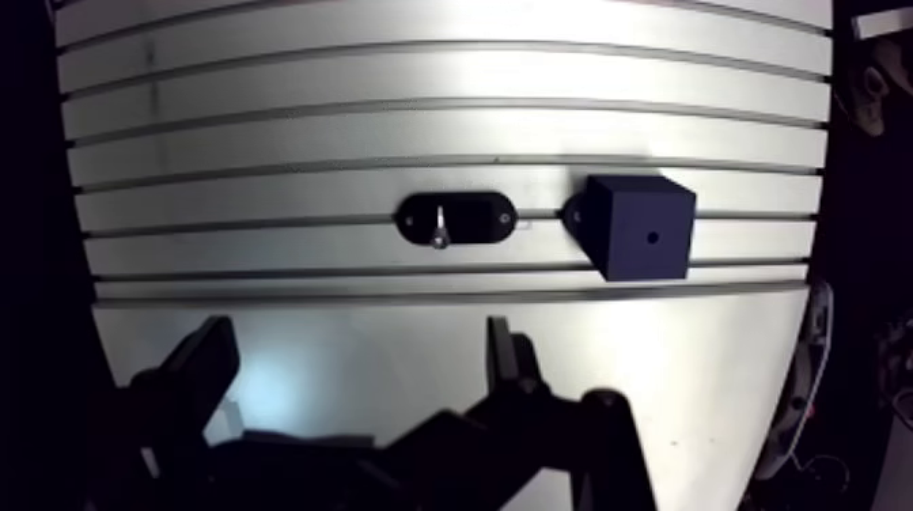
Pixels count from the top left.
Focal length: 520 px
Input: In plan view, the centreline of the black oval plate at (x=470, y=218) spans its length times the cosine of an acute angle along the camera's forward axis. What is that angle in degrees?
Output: 86°
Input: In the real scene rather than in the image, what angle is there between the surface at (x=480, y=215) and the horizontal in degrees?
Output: 19°
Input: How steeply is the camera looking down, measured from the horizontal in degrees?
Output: 72°
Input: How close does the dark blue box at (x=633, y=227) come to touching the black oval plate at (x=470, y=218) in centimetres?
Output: 5.6 centimeters
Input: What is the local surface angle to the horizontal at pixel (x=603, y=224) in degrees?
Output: 81°
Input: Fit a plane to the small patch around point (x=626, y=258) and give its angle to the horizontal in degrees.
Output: 2°
